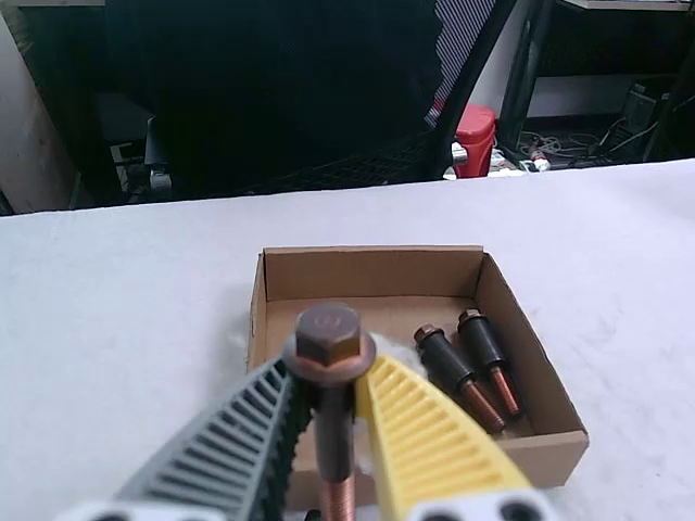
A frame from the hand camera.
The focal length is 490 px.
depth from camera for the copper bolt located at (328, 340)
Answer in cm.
11.0 centimetres
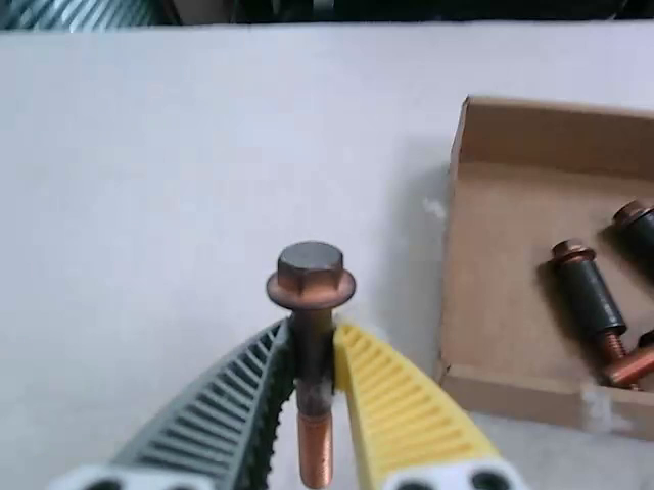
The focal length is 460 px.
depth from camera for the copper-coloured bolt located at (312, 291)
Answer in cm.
11.0 centimetres
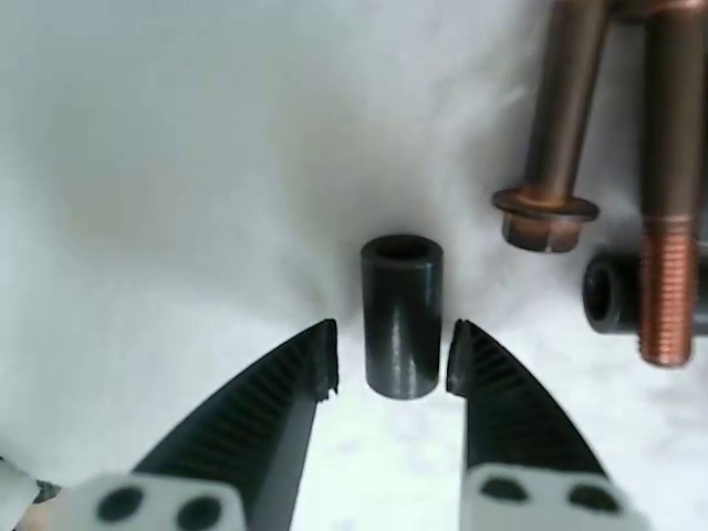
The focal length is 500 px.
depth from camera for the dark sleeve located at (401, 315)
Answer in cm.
11.9 centimetres
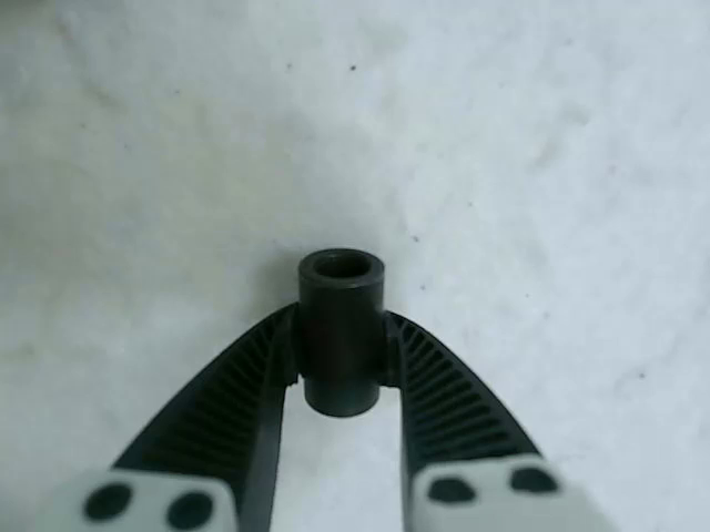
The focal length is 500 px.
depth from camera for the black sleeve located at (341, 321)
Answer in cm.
11.0 centimetres
